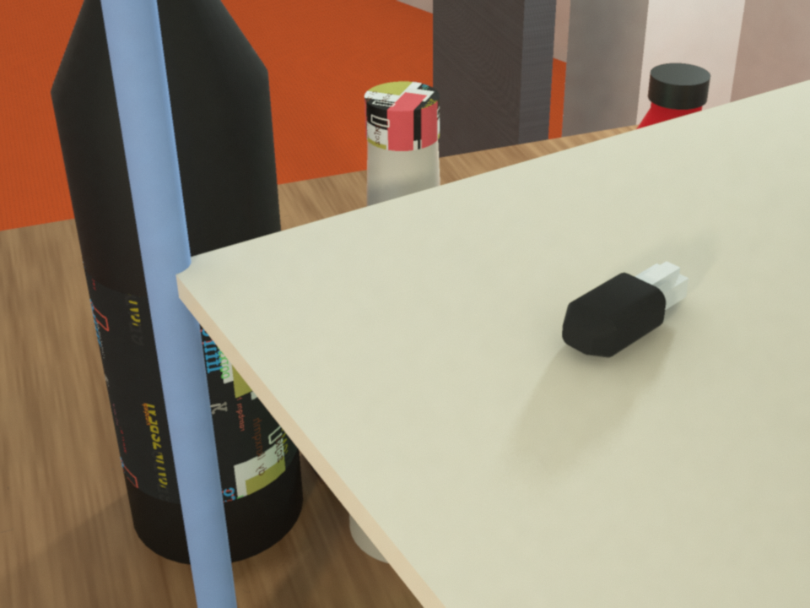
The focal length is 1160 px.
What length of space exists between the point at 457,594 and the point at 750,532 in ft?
0.23

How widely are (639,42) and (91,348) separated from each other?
1305 mm

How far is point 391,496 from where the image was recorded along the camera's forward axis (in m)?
0.28

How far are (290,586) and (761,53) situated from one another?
271.5 cm

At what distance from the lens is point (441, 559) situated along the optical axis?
261 millimetres

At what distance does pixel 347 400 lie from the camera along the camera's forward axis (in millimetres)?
311

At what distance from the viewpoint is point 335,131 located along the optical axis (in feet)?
10.20

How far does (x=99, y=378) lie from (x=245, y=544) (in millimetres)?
183

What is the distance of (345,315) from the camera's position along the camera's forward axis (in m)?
0.34

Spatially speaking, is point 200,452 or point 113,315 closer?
point 200,452

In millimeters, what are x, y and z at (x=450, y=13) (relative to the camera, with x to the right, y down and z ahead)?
(79, -505, 2021)

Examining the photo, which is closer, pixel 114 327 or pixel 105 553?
pixel 114 327

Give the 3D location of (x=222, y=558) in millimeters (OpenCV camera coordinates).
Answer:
(-69, 96, 437)

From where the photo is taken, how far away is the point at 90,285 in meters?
0.50

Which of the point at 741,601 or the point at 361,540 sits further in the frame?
the point at 361,540

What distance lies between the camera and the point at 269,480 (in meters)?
0.55

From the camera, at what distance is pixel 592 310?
1.055 ft
